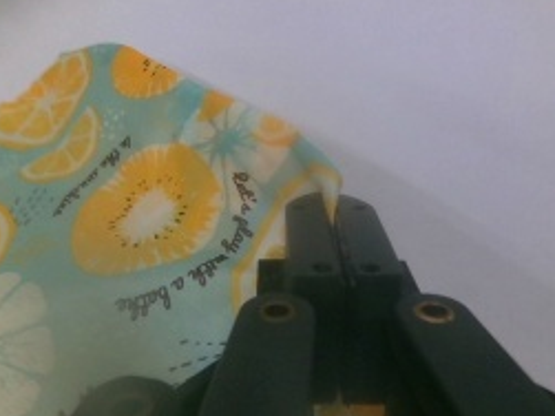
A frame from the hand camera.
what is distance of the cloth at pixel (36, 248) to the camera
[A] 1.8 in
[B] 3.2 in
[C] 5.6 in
C
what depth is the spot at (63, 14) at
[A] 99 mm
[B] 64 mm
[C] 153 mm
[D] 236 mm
D
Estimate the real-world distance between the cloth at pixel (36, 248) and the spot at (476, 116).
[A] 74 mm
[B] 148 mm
B
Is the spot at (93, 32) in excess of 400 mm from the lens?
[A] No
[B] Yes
A
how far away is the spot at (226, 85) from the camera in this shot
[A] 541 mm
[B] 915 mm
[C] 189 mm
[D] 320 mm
C
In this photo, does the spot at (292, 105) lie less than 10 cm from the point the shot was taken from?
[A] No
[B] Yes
A
